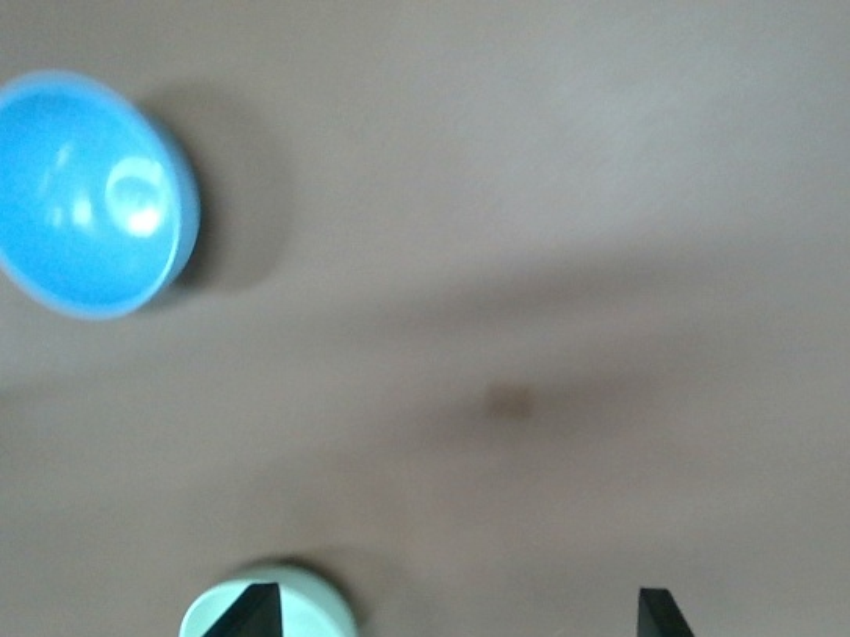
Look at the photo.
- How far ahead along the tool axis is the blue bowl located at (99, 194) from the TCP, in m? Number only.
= 0.247
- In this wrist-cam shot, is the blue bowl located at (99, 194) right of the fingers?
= no
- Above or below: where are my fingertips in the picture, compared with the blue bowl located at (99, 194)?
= below
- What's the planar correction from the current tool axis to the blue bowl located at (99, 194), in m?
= left by 0.250, up by 0.152
